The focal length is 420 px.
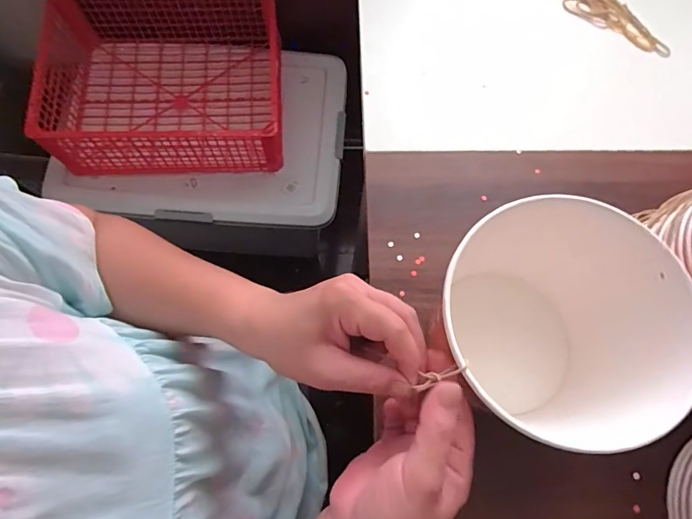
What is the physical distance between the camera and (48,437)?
207 millimetres

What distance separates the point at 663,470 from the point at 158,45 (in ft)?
3.643

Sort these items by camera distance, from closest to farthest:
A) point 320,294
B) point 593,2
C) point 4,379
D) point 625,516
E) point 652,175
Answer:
point 4,379 < point 320,294 < point 625,516 < point 652,175 < point 593,2

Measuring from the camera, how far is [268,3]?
33.98 inches

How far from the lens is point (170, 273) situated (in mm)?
328

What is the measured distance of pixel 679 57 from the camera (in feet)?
1.700

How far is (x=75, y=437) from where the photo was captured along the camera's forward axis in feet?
0.710

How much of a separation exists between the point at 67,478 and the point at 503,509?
1.042 ft

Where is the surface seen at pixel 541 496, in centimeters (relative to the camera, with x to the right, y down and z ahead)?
(16.3, 19.8, 34.9)

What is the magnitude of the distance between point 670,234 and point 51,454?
0.446 metres

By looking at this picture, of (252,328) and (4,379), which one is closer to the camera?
(4,379)

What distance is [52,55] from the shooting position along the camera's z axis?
849 mm

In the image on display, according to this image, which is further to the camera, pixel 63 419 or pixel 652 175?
pixel 652 175

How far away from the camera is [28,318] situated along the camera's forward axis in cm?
22.1

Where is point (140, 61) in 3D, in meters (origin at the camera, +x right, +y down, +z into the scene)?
(-0.455, -0.437, 0.938)

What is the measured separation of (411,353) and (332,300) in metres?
0.058

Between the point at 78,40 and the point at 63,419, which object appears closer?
the point at 63,419

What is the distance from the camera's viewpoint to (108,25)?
2.957 ft

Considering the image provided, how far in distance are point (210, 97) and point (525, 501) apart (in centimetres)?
93.0

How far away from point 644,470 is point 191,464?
1.217ft

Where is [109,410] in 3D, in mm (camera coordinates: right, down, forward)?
(-131, 84, 231)

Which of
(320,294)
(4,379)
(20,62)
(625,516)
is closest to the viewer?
(4,379)

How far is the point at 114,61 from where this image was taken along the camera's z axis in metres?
0.940
